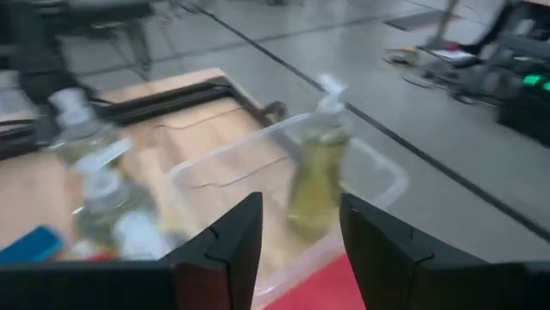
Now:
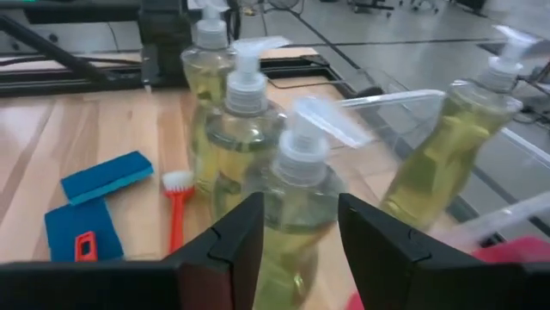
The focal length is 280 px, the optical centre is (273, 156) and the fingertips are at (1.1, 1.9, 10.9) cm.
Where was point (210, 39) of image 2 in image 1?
[77, 129]
